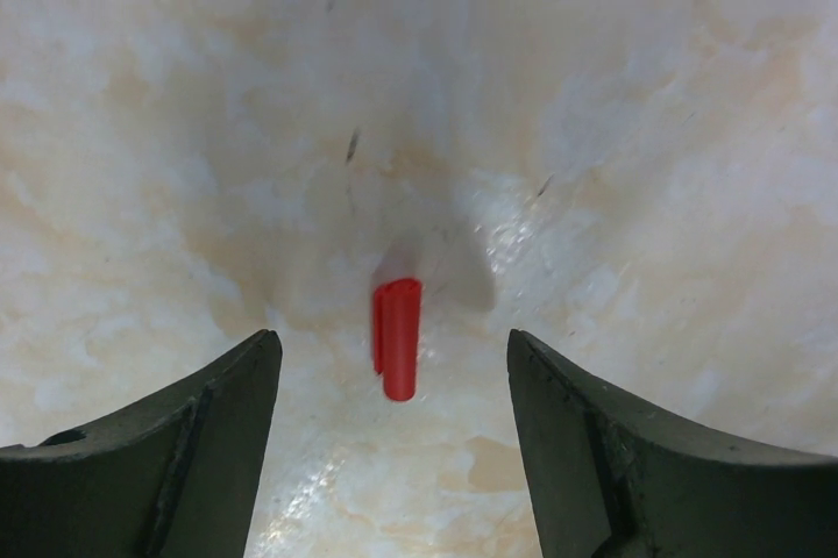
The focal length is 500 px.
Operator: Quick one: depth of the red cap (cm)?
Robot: roughly 15.0 cm
